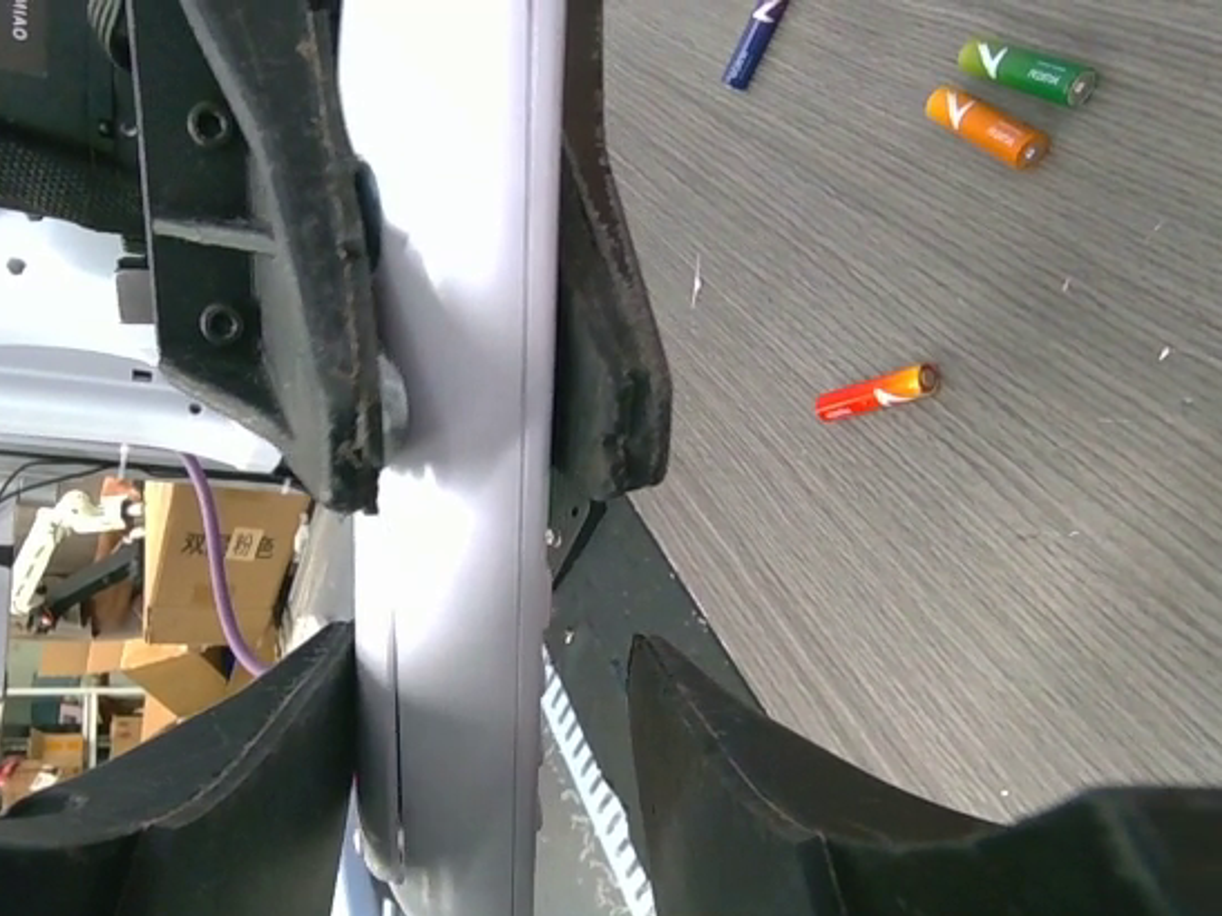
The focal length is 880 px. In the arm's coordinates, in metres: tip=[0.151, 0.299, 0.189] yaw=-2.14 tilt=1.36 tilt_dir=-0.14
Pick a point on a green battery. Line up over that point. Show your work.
Green battery: at (1055, 79)
Where the gripper would land: (1090, 674)
Gap right in the picture ≈ 0.020 m, after correcting for the viewing angle (in raw pixels, the point is left of the landing spot)
Gap up in the picture ≈ 0.159 m
Picture right, in the arm's axes = (cos(yaw), sin(yaw)) = (cos(-2.14), sin(-2.14)) = (-0.539, -0.842)
Picture up, in the arm's axes = (-sin(yaw), cos(yaw)) = (0.842, -0.539)
Move = gap right · picture right + gap up · picture up = 0.020 · (-0.539, -0.842) + 0.159 · (0.842, -0.539) = (0.123, -0.103) m
Target = tip + move = (0.151, 0.299) + (0.123, -0.103) = (0.274, 0.196) m
Distance to move = √(0.123² + (-0.103)²) = 0.160 m
Lined up before moving (within 0.02 m)? 0.160 ≥ 0.02, so no
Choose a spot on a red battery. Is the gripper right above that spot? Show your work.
Red battery: at (905, 385)
Where the gripper would land: (1090, 674)
Gap right in the picture ≈ -0.037 m
Gap up in the picture ≈ 0.091 m
Picture right, in the arm's axes = (cos(yaw), sin(yaw)) = (cos(-2.14), sin(-2.14)) = (-0.539, -0.842)
Picture up, in the arm's axes = (-sin(yaw), cos(yaw)) = (0.842, -0.539)
Move = gap right · picture right + gap up · picture up = -0.037 · (-0.539, -0.842) + 0.091 · (0.842, -0.539) = (0.097, -0.018) m
Target = tip + move = (0.151, 0.299) + (0.097, -0.018) = (0.248, 0.281) m
Distance to move = √(0.097² + (-0.018)²) = 0.099 m
Lined up (within 0.02 m)? 0.099 ≥ 0.02, so no
